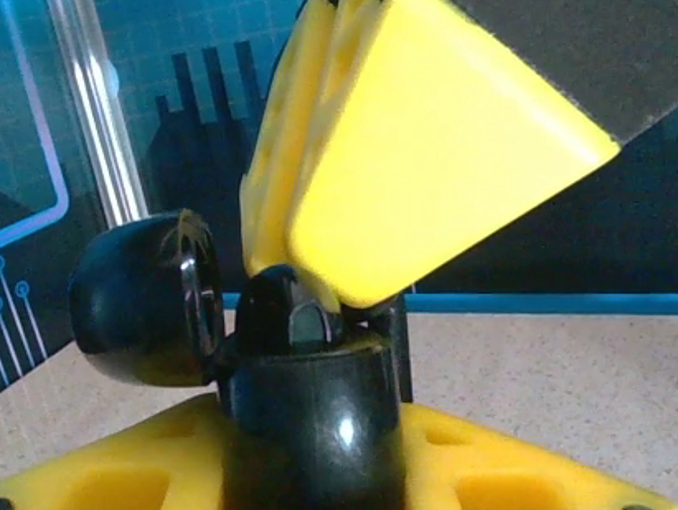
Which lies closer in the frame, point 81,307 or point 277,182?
point 81,307

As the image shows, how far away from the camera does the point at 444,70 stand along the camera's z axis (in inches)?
2.90

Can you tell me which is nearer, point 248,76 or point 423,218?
point 423,218

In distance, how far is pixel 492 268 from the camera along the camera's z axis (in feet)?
2.269

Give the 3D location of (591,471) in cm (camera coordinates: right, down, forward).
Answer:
(2.6, 2.2, 6.8)

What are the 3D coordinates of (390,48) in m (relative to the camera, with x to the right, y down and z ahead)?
(0.006, -0.024, 0.073)

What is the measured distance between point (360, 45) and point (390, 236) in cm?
2.4

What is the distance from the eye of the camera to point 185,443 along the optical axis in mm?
73

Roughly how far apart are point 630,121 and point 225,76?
683mm

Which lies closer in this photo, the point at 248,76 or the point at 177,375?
the point at 177,375

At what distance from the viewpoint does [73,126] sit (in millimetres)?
759

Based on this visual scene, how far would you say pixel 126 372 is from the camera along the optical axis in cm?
6.9

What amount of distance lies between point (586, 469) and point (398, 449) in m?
0.019

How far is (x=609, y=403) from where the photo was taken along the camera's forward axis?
19.06 inches

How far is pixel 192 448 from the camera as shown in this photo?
0.235 ft

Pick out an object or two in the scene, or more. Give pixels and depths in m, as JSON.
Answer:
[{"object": "glossy black case", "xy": [315, 449], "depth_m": 0.062}, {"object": "black earbud", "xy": [294, 309], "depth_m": 0.068}, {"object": "lid", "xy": [145, 301], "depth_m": 0.065}]

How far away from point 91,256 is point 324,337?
0.027 metres

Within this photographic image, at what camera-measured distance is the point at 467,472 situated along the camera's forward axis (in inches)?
2.68
